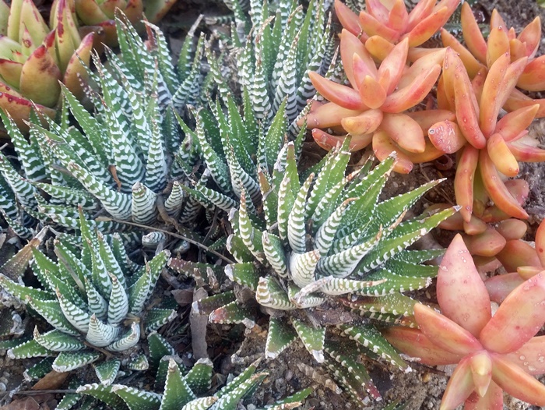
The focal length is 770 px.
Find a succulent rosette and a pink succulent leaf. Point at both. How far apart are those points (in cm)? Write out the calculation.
Succulent rosette: at (380, 104), depth ≈ 34.8 cm
Pink succulent leaf: at (462, 289), depth ≈ 32.1 cm
Gap in the image plane ≈ 8.7 cm
Depth gap = 34.8 - 32.1 = 2.7 cm
Straight-line distance = √(gap in the image plane² + depth gap²) = √(8.7² + 2.7²) = 9.1 cm
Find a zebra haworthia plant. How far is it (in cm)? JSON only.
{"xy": [323, 260], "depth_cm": 33.1}
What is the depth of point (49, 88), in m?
0.396
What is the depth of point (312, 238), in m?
0.341
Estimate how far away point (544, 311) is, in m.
0.302
